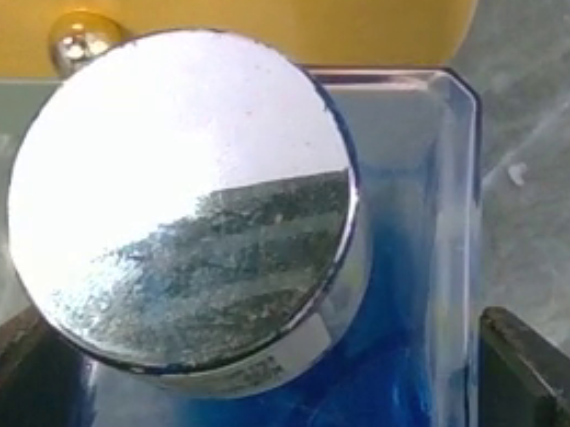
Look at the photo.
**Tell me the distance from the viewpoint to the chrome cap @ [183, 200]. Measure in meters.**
0.102m from the camera.

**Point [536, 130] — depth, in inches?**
That's 16.0in.

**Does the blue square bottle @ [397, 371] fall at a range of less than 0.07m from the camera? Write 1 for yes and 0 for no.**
0

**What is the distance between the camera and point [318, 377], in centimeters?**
About 13.0cm from the camera.

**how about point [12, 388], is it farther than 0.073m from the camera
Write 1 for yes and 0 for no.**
1

